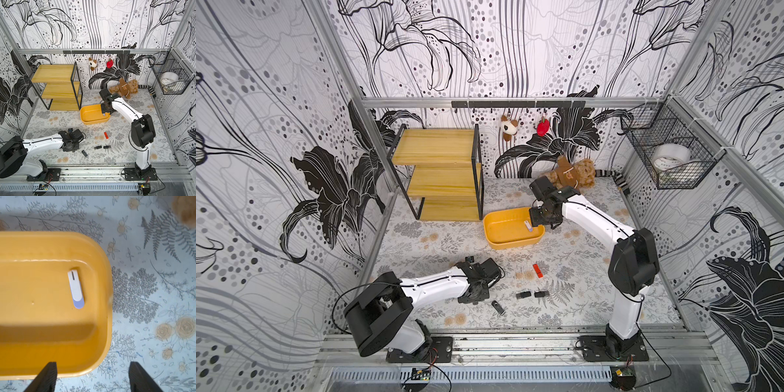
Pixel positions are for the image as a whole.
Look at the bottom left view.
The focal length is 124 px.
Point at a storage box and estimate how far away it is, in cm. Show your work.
Pixel: (13, 236)
Endpoints: (15, 231), (15, 379)
Size in pixels = 379 − 231 = 148 px
Actual size ≈ 16.5 cm
Distance from the camera = focal length × actual size / size in pixels = 124 × 16.5 / 148 = 13.8 cm
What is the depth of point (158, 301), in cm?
22.0
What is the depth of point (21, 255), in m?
0.199
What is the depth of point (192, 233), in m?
0.215
